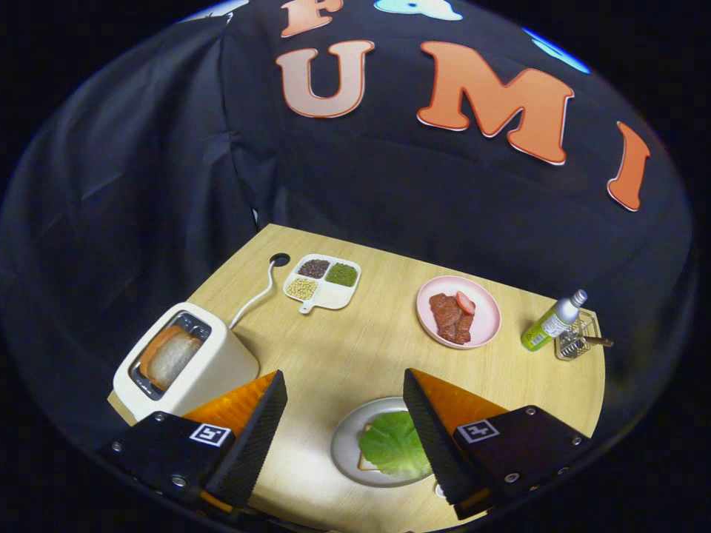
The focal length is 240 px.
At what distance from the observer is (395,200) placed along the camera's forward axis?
676 mm

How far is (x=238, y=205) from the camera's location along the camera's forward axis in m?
0.870

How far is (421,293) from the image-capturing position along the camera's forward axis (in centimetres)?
52.1

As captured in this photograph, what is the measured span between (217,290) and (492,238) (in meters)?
0.735

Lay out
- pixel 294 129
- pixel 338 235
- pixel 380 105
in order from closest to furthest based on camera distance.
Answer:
pixel 380 105 < pixel 294 129 < pixel 338 235

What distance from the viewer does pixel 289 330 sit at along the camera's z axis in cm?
45.6

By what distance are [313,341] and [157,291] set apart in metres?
0.766

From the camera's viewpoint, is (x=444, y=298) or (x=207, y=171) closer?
(x=444, y=298)

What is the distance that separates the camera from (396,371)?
15.70 inches

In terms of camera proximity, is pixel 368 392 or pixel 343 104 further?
pixel 343 104

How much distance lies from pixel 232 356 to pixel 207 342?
47 millimetres

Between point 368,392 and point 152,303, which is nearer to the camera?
point 368,392

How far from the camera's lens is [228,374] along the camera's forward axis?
273 millimetres

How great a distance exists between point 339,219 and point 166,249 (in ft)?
2.254

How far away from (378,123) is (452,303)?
1.733ft

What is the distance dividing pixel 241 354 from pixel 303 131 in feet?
2.348

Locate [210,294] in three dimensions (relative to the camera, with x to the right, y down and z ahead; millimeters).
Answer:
(-352, 75, 515)

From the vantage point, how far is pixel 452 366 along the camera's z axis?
0.406 metres

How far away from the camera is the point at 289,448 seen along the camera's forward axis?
0.267 m

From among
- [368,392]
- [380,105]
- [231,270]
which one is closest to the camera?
[368,392]

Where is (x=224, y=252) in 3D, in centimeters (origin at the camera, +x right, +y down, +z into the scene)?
(-56.7, -7.7, 94.4)

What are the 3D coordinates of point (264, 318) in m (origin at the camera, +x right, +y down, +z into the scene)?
(-0.190, 0.125, 0.474)

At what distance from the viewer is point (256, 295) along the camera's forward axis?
524 mm
